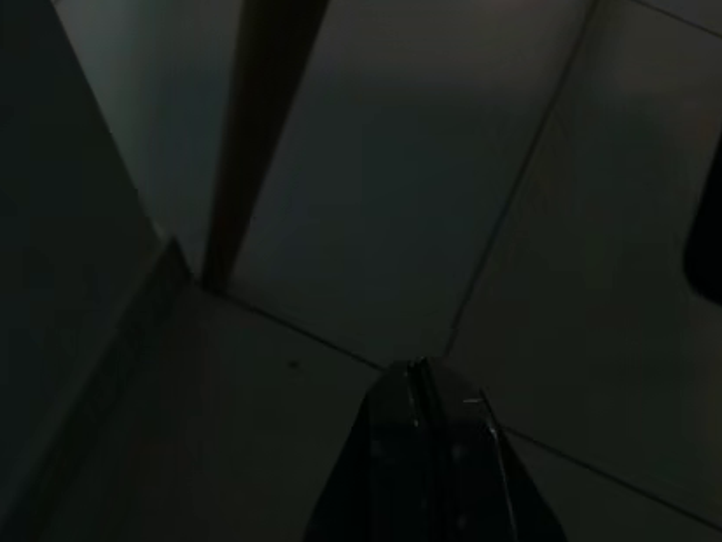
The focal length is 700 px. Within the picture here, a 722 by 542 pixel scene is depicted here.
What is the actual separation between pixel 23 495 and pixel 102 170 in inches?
11.07

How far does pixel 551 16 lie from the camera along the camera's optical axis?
0.884m

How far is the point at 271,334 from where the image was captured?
0.710 metres

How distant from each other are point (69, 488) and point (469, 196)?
50.3 centimetres

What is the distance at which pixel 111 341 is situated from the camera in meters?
0.604

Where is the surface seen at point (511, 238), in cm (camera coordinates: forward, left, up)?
(77.3, -16.5, 3.4)

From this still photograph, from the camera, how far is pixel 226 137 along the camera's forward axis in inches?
20.12

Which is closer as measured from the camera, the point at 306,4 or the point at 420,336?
the point at 306,4

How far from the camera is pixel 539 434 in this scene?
69.5cm

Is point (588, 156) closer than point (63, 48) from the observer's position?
No

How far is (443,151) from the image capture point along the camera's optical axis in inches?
31.70

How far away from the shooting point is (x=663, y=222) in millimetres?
793

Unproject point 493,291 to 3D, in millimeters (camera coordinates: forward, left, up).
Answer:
(749, -142, -22)

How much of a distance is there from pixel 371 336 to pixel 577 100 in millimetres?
385

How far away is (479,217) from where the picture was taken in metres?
0.779

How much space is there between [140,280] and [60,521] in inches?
9.06

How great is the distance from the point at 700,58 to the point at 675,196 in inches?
7.87

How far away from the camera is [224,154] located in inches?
20.90

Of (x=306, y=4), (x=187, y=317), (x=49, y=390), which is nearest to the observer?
(x=306, y=4)

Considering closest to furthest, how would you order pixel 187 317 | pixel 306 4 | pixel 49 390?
pixel 306 4
pixel 49 390
pixel 187 317

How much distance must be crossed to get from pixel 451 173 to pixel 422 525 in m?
0.744

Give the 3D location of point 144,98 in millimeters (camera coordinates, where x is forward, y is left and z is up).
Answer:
(795, 241, 191)

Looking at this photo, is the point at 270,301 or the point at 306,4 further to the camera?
the point at 270,301
